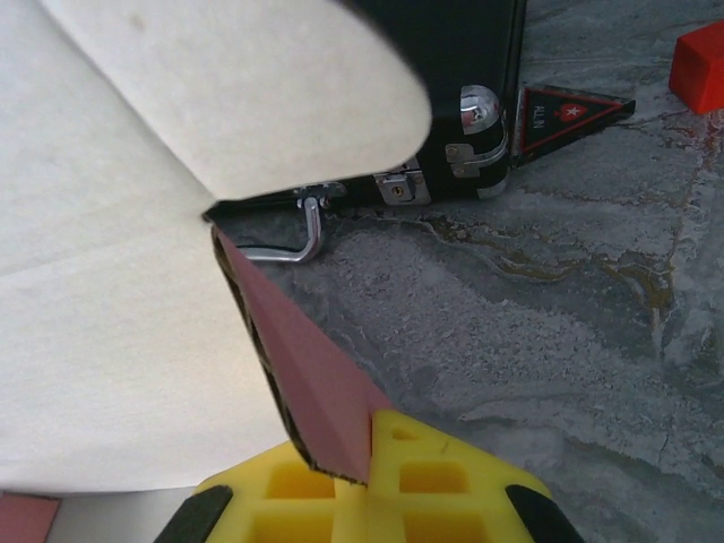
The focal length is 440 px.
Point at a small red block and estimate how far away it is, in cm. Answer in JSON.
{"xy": [697, 68], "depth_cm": 21.3}
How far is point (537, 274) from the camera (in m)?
0.205
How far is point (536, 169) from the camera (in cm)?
24.2
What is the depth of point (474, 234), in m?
0.232
